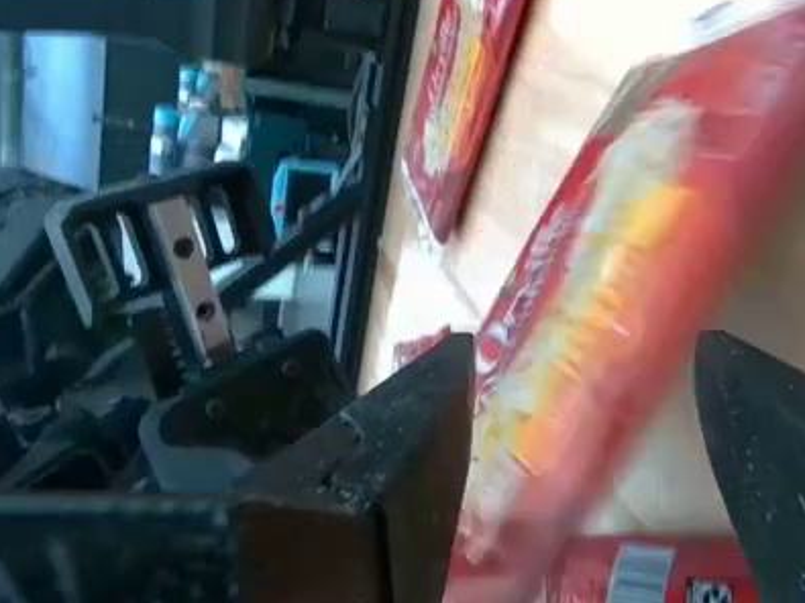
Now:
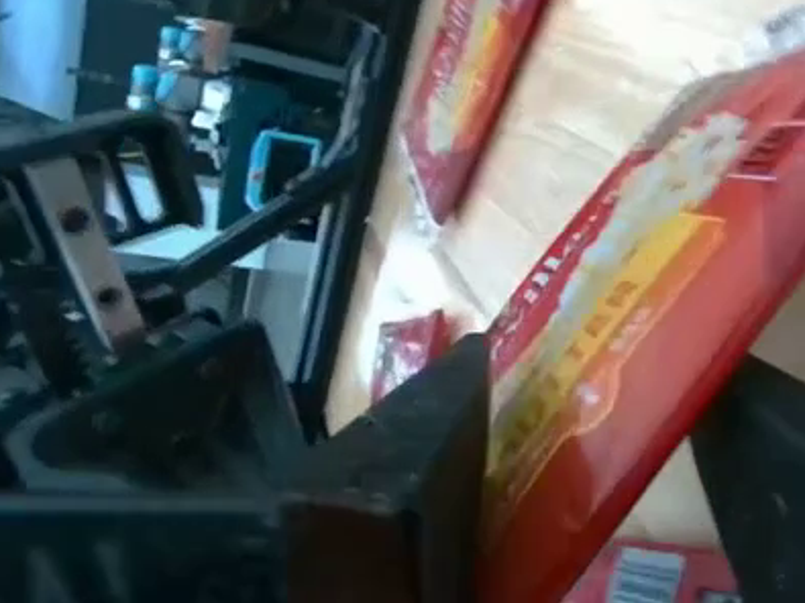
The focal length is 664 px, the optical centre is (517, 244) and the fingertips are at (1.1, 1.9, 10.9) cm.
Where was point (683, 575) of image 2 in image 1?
[673, 565]
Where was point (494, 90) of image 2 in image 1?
[481, 110]
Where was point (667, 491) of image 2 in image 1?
[656, 482]
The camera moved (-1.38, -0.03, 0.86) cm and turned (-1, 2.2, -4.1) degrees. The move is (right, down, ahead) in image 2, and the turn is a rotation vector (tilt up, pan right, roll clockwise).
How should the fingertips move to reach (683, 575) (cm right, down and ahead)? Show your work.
In image 1: (673, 565)
Lens distortion: small
With the camera's turn undone = (673, 565) rotated by (1, -2.2, 4.1) degrees = (623, 558)
Parallax in x = 623 - 683 = -60 px
Pixels from centre = 623 - 517 = 106 px
Depth = (focal length · move right - pixels from centre · move ahead) / parallax = (664 · (-1.38) - 106 · 0.86) / (-60) = (-916.32 - 91.16) / (-60) = -1007.48 / (-60) = 16.8 cm
Right of the camera = (x - centre x) · depth / focal length = (683 - 517) · 16.8 / 664 = 4.2 cm
Down from the camera = (y - centre y) · depth / focal length = (575 - 244) · 16.8 / 664 = 8.4 cm
From the fingertips = (right, down, depth) - fingertips = (4.2, 8.4, 16.8) - (1.1, 1.9, 10.9) = (3.1, 6.5, 5.9) cm
Is that point where the fingertips would close? no
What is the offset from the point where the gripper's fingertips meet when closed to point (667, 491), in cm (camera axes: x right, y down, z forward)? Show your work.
In image 1: (656, 482)
Lens distortion: small
With the camera's turn undone = (656, 482) rotated by (1, -2.2, 4.1) degrees = (612, 476)
Parallax in x = 612 - 667 = -55 px
Pixels from centre = 612 - 517 = 95 px
Depth = (focal length · move right - pixels from centre · move ahead) / parallax = (664 · (-1.38) - 95 · 0.86) / (-55) = (-916.32 - 81.7) / (-55) = -998.02 / (-55) = 18.1 cm
Right of the camera = (x - centre x) · depth / focal length = (667 - 517) · 18.1 / 664 = 4.1 cm
Down from the camera = (y - centre y) · depth / focal length = (491 - 244) · 18.1 / 664 = 6.7 cm
From the fingertips = (right, down, depth) - fingertips = (4.1, 6.7, 18.1) - (1.1, 1.9, 10.9) = (3.0, 4.8, 7.2) cm
Is that point where the fingertips would close? no
